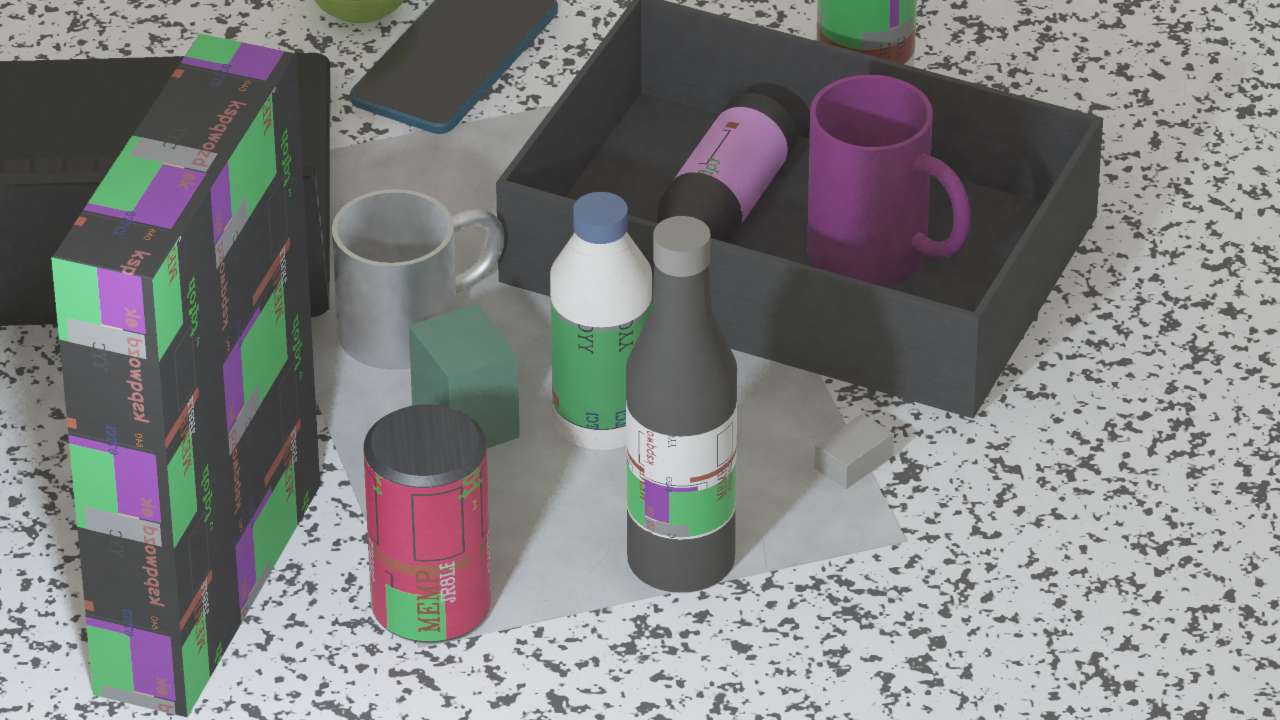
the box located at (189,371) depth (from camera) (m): 2.82
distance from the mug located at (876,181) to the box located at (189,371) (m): 0.51
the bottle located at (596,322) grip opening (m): 0.05
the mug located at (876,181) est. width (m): 0.09
